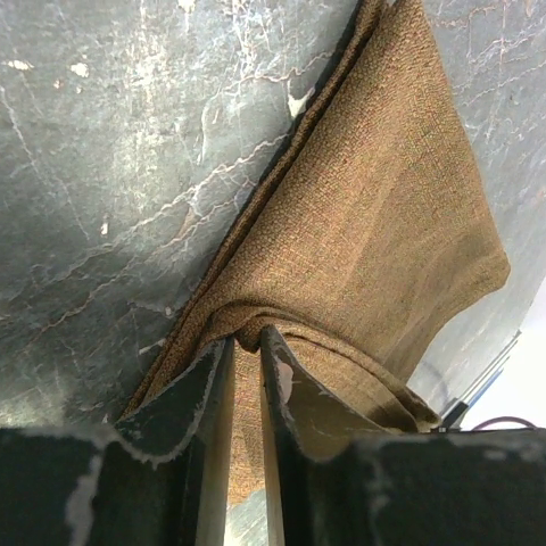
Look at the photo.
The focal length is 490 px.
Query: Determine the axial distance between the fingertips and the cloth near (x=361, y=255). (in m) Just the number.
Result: 0.045
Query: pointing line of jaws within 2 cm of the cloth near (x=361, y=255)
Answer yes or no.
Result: No.
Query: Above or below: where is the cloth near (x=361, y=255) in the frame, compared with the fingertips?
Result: Above.
